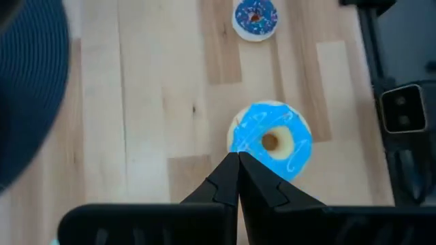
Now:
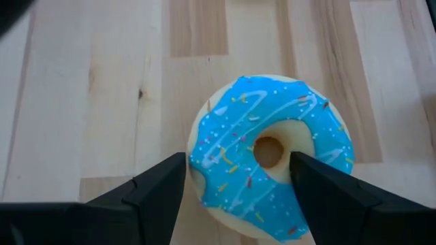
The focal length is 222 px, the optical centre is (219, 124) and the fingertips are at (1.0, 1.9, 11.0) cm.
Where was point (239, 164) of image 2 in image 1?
[256, 149]
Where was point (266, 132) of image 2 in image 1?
[268, 132]
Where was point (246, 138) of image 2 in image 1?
[258, 137]
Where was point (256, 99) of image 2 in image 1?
[261, 117]
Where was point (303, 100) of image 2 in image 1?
[285, 115]
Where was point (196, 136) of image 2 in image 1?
[232, 138]
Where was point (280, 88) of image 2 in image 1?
[273, 110]
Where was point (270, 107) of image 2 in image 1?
[269, 120]
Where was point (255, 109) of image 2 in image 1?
[261, 122]
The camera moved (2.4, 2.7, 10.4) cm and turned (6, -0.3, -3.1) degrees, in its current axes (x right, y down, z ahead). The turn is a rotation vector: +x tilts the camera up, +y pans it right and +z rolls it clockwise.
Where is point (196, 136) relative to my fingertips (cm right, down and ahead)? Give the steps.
Match in image 1: (232, 138)
Lens distortion: small
Corrected for the turn = (232, 138) rotated by (-6, 0.3, 3.1) degrees = (232, 162)
Parallax in x = 232 - 196 = 36 px
Pixels from centre = 232 - 219 = 13 px
Depth = (focal length * move right - pixels from centre * move ahead) / parallax = (222 * 2.4 - 13 * 10.4) / 36 = (532.8 - 135.2) / 36 = 397.6 / 36 = 11.0 cm
Right of the camera = (x - centre x) * depth / focal length = (196 - 219) * 11.0 / 222 = -1.1 cm
Down from the camera = (y - centre y) * depth / focal length = (136 - 124) * 11.0 / 222 = 0.6 cm
From the fingertips = (right, down, depth) - fingertips = (-1.1, 0.6, 11.0) - (1.0, 1.9, 11.0) = (-2.1, -1.3, 0.0) cm
Would closing now pinch that exact spot? maybe
